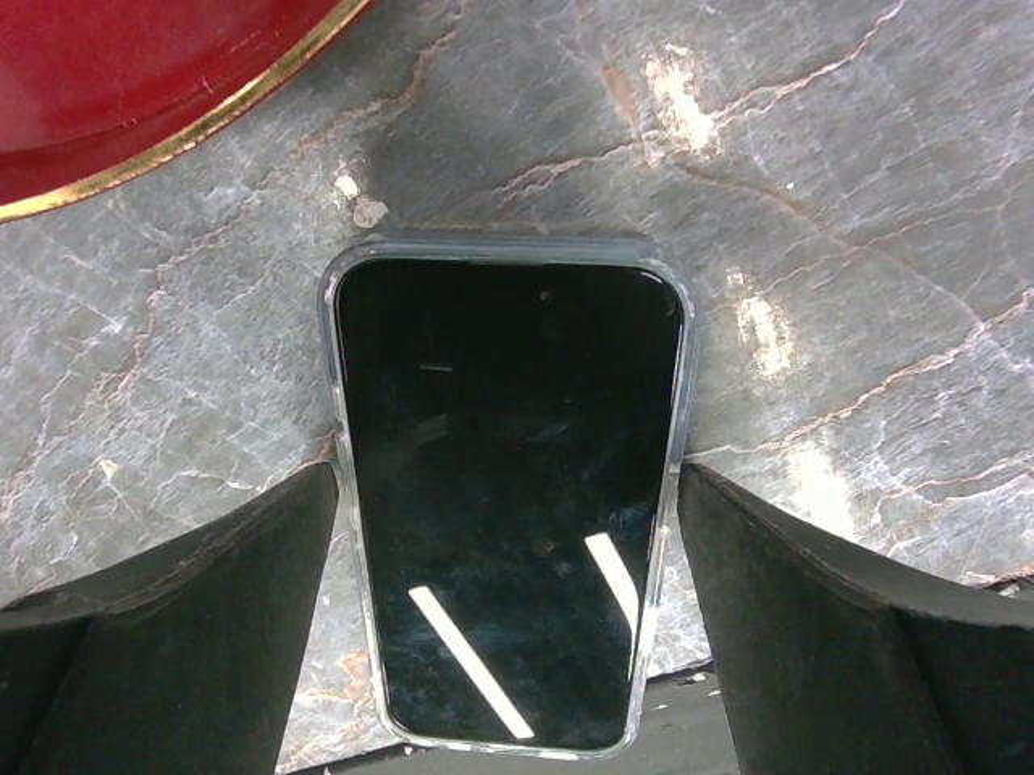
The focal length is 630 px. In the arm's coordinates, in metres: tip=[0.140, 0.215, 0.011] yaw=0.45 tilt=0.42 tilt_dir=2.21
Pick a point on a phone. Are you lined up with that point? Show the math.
Phone: at (511, 375)
Where the gripper would land: (505, 476)
Error right in the picture: about 0.002 m
Error up in the picture: about 0.029 m
Picture right, in the arm's axes = (cos(yaw), sin(yaw)) = (cos(0.45), sin(0.45)) = (0.900, 0.435)
Picture up, in the arm's axes = (-sin(yaw), cos(yaw)) = (-0.435, 0.900)
Move = error right * picture right + error up * picture up = 0.002 * (0.900, 0.435) + 0.029 * (-0.435, 0.900) = (-0.011, 0.027) m
Target = tip + move = (0.140, 0.215) + (-0.011, 0.027) = (0.129, 0.242) m
Distance to move = sqrt((-0.011)^2 + 0.027^2) = 0.029 m
Lined up (within 0.02 m)? 0.029 >= 0.02, so no
